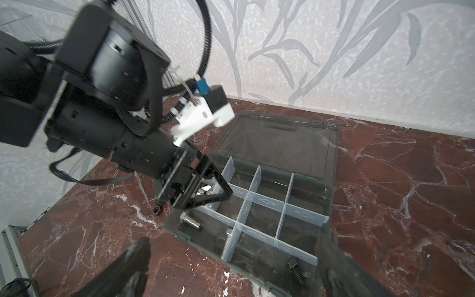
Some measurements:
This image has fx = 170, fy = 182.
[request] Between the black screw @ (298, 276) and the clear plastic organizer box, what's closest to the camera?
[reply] black screw
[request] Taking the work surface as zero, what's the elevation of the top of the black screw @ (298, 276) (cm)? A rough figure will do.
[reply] 3
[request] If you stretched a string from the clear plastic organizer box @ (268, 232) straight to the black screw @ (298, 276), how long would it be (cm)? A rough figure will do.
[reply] 8
